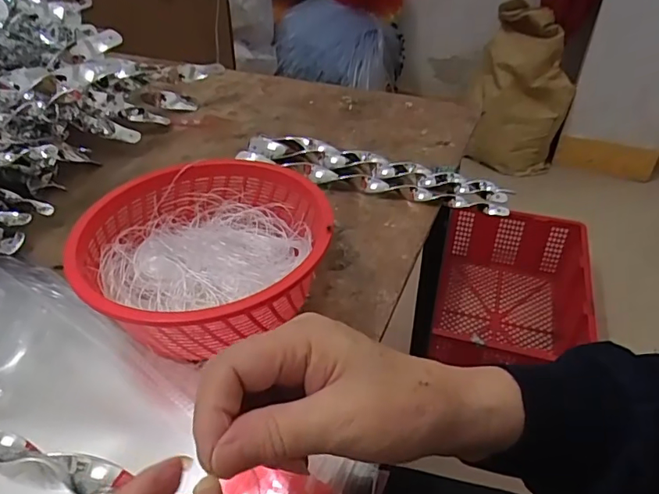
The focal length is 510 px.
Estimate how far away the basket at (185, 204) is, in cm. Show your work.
Endpoints: (63, 246), (328, 246)
Physical span ≈ 20.0 cm
Apparent span = 328 - 63 = 265 px
Distance = focal length * physical span / apparent span = 510 * 20.0 / 265 = 38.5 cm
